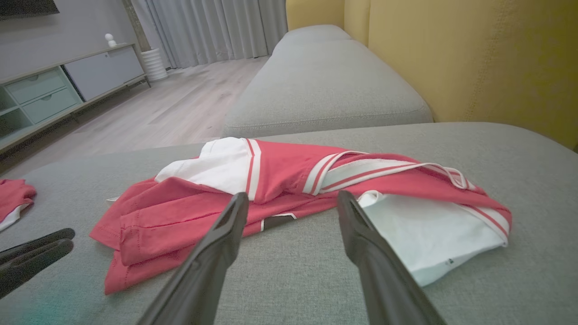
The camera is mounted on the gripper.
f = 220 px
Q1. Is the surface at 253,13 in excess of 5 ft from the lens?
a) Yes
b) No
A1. a

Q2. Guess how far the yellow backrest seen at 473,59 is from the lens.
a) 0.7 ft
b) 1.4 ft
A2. b

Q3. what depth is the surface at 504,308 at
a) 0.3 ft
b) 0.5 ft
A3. b

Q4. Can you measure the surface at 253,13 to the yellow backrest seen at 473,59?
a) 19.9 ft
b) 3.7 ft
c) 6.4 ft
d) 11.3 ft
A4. d

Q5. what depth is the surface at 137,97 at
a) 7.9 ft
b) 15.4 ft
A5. a

